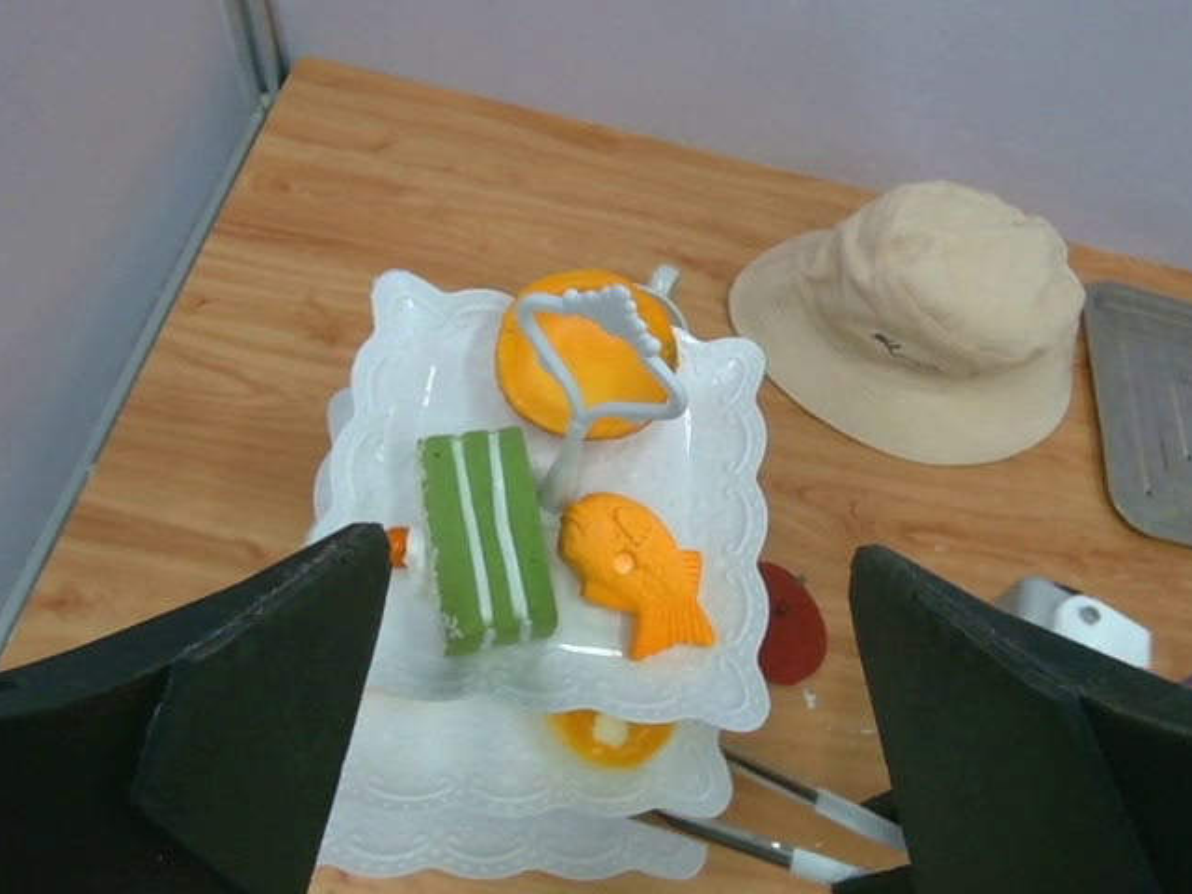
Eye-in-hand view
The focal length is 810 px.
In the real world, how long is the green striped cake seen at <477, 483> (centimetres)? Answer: 6.5cm
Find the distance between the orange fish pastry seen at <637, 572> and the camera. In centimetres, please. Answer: 25.6cm
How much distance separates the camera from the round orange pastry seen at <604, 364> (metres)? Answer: 0.263m
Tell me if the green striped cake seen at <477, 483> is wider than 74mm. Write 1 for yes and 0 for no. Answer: 0
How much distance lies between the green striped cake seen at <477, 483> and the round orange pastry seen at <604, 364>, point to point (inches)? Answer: 2.2in
